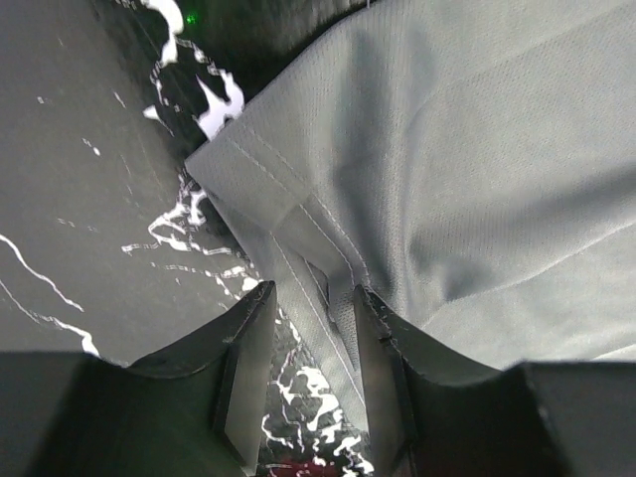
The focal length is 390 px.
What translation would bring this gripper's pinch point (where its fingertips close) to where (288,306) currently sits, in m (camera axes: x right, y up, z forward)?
(-0.011, -0.008, 0.017)

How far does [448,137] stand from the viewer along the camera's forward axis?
137mm

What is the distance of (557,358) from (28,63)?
27.8 centimetres

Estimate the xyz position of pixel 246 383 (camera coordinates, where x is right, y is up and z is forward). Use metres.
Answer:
(-0.017, -0.034, 0.092)

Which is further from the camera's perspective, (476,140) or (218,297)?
(218,297)

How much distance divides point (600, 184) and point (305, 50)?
12.7 cm

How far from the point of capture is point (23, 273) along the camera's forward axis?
14.2cm

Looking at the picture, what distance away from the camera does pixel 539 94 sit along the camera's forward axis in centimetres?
13.3

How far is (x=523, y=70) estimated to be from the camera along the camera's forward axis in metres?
0.127

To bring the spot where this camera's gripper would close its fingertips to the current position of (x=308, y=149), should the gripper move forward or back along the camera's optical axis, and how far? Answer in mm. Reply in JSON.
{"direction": "back", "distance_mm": 23}

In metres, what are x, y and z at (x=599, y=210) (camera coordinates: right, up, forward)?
(0.113, 0.013, 0.155)

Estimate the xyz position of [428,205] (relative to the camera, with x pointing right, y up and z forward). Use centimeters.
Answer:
(4.2, 1.4, 14.9)

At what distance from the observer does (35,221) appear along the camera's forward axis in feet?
0.431

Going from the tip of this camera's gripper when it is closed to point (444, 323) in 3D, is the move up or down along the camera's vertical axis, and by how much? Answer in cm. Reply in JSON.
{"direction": "down", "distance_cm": 2.1}

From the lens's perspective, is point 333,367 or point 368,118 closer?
point 368,118

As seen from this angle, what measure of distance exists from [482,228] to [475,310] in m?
0.056

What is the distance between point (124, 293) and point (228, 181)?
0.068 metres

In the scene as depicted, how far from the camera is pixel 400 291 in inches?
6.08

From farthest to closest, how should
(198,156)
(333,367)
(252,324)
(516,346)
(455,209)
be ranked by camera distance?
1. (516,346)
2. (333,367)
3. (455,209)
4. (198,156)
5. (252,324)

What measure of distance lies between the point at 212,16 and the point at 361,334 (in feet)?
0.339

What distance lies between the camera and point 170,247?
5.73 inches

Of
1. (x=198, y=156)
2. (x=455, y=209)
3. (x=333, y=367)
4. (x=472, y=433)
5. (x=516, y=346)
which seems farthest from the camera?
(x=516, y=346)

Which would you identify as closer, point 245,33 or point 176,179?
point 245,33

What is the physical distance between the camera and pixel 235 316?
10.4 centimetres

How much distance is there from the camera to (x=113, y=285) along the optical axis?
0.151 metres

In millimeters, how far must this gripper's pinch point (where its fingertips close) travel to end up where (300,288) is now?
13

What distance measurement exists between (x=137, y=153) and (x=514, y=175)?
0.444 ft
